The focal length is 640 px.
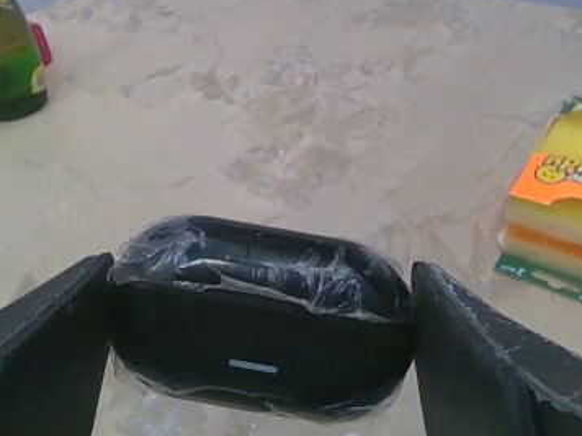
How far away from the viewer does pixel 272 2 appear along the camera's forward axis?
0.701 meters

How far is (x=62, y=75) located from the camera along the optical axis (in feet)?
1.997

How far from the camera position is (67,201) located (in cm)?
45.8

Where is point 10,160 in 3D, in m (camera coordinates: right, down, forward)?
(-0.222, -0.046, 0.504)

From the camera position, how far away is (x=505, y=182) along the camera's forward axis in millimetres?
433

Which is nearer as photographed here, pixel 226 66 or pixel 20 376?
pixel 20 376

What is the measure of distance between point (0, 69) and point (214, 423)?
14.36 inches

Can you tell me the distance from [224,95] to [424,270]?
17.14 inches

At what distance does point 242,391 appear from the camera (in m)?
0.132

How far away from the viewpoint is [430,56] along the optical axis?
57.6 centimetres

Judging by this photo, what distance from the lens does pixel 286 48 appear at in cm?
61.2

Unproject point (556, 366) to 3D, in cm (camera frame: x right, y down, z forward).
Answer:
(3.7, 2.1, 9.0)

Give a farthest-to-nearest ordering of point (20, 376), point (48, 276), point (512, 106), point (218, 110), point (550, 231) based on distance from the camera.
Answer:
point (218, 110) > point (512, 106) > point (48, 276) > point (550, 231) > point (20, 376)

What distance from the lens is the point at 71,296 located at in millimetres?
122

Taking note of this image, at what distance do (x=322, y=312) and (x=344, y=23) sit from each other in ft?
1.834

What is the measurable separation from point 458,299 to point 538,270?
0.890 ft

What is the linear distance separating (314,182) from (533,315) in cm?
17.3

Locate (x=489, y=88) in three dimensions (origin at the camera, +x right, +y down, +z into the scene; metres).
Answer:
(0.166, -0.108, 0.526)

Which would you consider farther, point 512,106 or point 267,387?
point 512,106

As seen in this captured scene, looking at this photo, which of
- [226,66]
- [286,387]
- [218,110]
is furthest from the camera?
[226,66]

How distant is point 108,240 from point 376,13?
388 mm

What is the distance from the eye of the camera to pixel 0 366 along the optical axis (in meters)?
0.092

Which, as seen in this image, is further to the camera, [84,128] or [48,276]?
[84,128]
